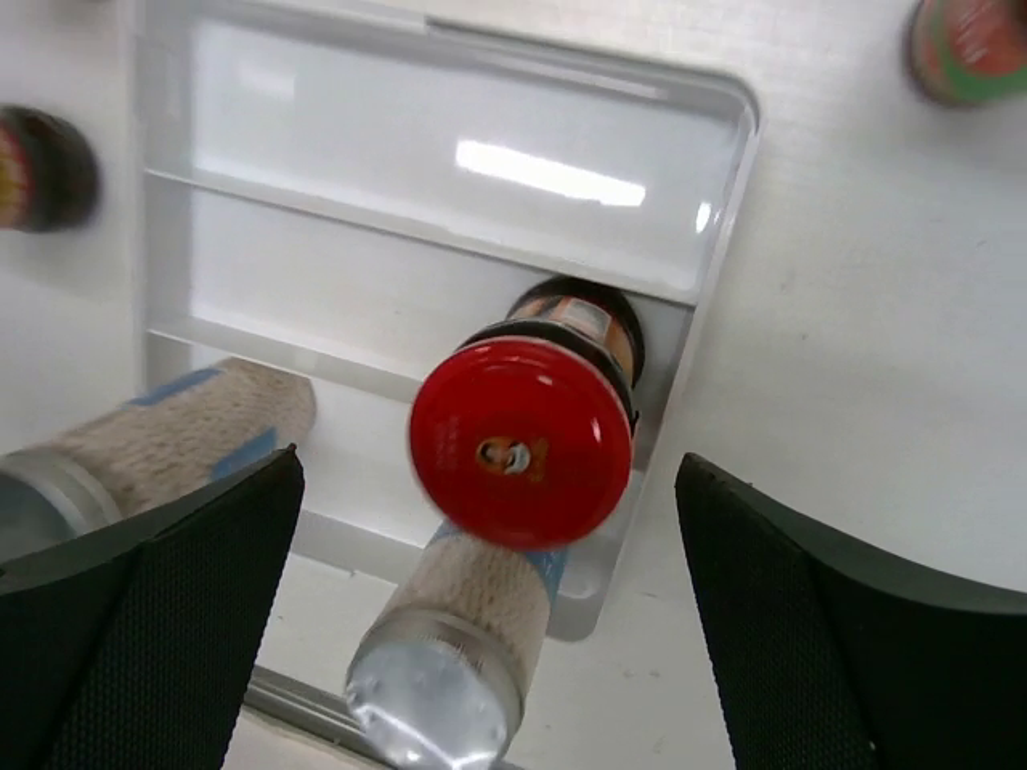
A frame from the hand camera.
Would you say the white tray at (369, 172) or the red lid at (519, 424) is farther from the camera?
white tray
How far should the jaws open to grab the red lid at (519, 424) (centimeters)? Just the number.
6.5
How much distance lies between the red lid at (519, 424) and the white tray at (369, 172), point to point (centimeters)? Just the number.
18.5
